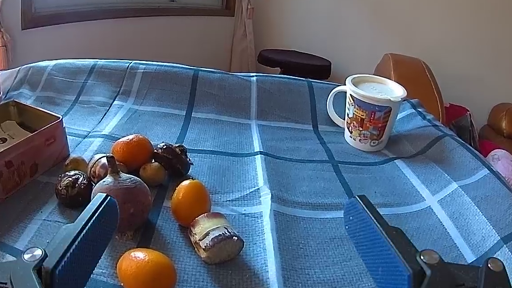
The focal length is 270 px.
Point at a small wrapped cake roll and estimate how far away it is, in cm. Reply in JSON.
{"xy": [216, 238], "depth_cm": 17.9}
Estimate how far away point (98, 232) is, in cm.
8.8
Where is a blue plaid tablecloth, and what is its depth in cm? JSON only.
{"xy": [272, 131], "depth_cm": 41.5}
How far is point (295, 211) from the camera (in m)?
0.250
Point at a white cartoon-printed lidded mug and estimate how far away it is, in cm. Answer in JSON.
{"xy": [368, 111], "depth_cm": 35.4}
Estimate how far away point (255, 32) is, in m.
2.610
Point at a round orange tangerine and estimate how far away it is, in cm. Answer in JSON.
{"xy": [134, 151], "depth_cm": 27.1}
